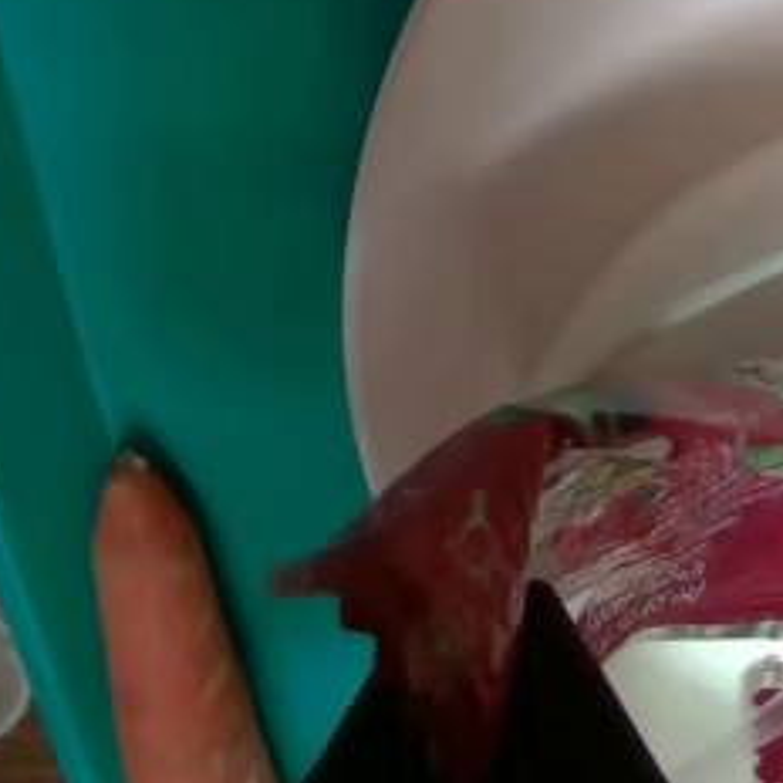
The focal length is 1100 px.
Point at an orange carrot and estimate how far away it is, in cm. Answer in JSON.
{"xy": [187, 720], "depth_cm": 16.3}
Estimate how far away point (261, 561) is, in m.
0.168
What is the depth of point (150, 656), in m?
0.159
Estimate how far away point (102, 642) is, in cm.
16.7
